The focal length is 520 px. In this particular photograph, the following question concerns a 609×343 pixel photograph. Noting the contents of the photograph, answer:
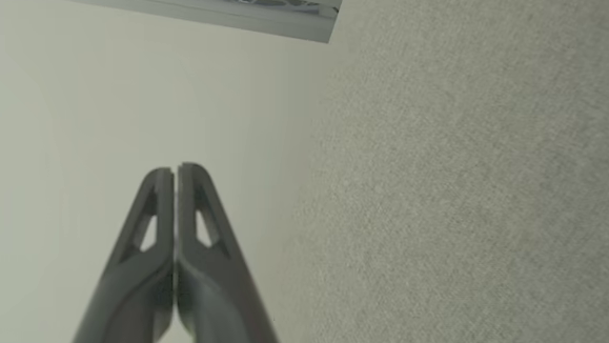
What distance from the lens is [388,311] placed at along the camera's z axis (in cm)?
28.1

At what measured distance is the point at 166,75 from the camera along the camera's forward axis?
0.71 m

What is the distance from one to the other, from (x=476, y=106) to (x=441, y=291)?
8.0 centimetres

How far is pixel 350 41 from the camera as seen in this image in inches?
15.51

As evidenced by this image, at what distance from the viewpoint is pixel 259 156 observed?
0.80m

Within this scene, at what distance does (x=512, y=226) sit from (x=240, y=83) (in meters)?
0.57

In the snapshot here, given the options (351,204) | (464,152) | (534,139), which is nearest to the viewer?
(534,139)

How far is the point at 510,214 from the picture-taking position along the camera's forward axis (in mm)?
217

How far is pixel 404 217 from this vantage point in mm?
281

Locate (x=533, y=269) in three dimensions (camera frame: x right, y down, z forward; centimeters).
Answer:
(7.6, 3.3, 20.5)

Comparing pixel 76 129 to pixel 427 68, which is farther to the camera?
pixel 76 129

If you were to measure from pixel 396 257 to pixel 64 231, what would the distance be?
66.3 centimetres

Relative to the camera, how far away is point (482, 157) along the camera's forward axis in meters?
0.24

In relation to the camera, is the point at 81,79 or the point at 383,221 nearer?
the point at 383,221

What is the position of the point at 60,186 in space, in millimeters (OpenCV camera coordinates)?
(-373, 27, 751)

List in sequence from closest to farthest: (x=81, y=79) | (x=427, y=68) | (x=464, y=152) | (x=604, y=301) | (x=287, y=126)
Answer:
(x=604, y=301)
(x=464, y=152)
(x=427, y=68)
(x=81, y=79)
(x=287, y=126)

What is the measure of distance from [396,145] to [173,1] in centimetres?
48.1

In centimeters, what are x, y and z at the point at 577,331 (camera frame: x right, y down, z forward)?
(8.2, 4.9, 18.8)

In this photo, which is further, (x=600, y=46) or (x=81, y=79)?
(x=81, y=79)

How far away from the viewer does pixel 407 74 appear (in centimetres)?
30.2

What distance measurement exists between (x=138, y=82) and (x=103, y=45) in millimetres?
71

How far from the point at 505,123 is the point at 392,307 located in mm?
106

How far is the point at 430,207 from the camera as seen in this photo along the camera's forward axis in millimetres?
262
